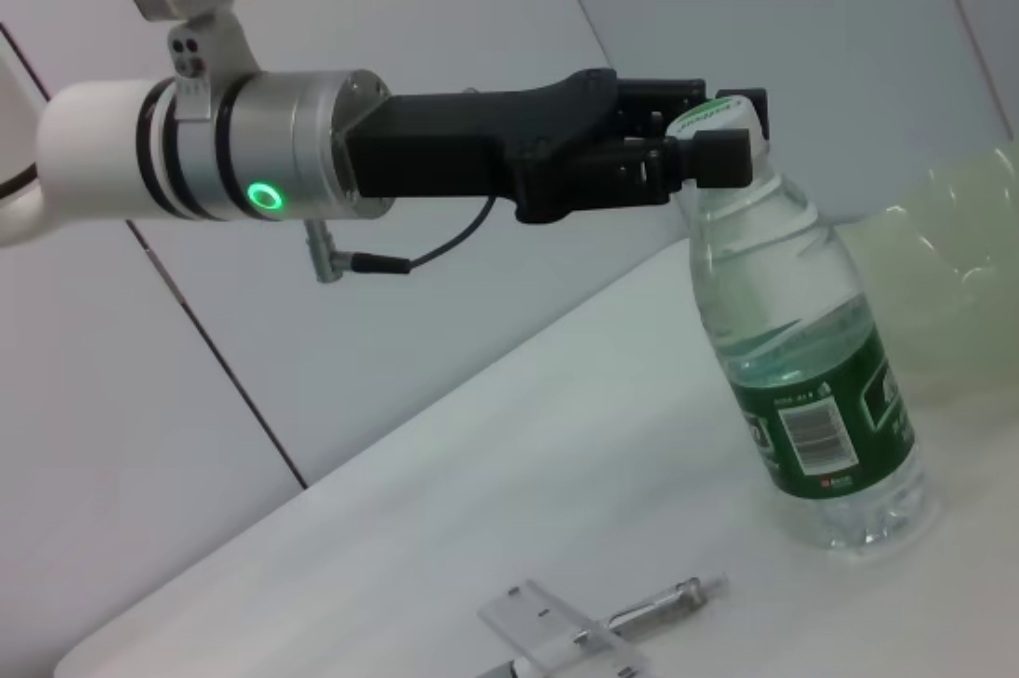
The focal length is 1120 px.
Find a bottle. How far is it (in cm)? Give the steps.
Location: (785, 310)
Endpoints: (709, 103), (869, 547)
Size in the image = sqrt((869 - 709)**2 + (547 - 103)**2) = 472 px
Real size ~ 18.6 cm
Depth = focal length * real size / size in the image = 1120 * 18.6 / 472 = 44.1 cm
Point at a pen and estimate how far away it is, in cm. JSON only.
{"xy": [680, 598], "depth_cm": 46.2}
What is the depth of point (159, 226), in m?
0.812
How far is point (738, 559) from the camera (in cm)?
48.0
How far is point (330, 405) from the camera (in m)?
0.878
